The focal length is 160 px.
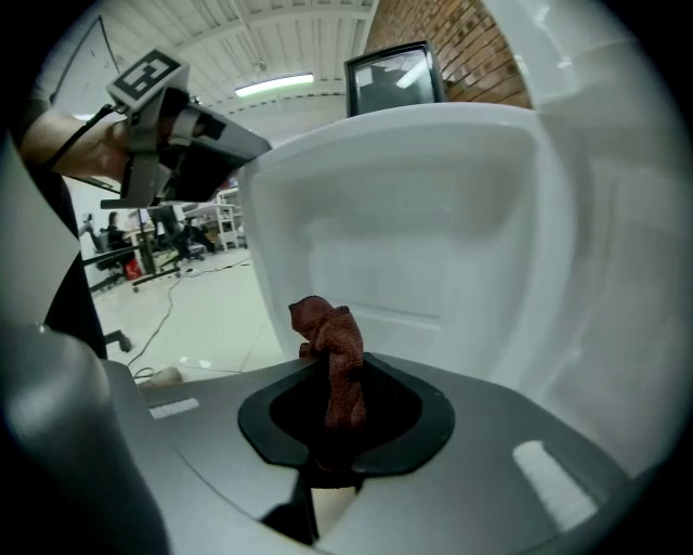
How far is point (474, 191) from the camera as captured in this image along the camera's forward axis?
100 mm

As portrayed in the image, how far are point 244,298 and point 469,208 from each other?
88.1 cm

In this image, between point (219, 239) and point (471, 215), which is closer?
point (471, 215)

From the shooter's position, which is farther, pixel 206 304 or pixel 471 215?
pixel 206 304

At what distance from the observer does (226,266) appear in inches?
54.64

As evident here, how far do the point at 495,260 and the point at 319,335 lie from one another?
145 millimetres

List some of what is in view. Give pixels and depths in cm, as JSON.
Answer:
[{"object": "cloth", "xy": [335, 358], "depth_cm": 9.2}]

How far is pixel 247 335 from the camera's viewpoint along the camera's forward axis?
0.46 m

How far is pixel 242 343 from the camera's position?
428 millimetres

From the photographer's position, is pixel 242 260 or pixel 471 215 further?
pixel 242 260

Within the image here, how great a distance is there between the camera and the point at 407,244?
144mm

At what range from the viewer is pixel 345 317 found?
0.10 metres

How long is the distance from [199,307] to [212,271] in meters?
0.83

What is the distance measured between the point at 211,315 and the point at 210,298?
0.761 feet

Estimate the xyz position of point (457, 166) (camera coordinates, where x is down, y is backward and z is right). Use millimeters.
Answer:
(-79, -95, 81)

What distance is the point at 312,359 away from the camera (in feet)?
0.30

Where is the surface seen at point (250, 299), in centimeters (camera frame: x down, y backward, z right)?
(12.7, -70.5, -46.8)

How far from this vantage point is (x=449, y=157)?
0.303 ft
